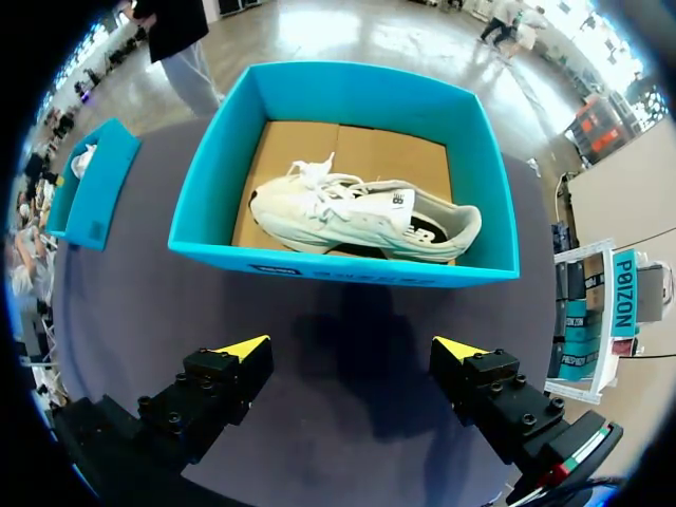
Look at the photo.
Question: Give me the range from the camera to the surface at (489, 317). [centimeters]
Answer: 32.7 centimeters

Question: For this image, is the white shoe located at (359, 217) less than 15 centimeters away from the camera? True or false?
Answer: False

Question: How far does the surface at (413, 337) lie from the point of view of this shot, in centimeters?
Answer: 31.0 centimeters

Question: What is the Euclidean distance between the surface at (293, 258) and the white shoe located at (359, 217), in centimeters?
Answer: 8.1 centimeters

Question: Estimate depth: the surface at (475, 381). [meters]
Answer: 0.065 meters

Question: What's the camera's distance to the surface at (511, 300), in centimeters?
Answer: 33.7 centimeters

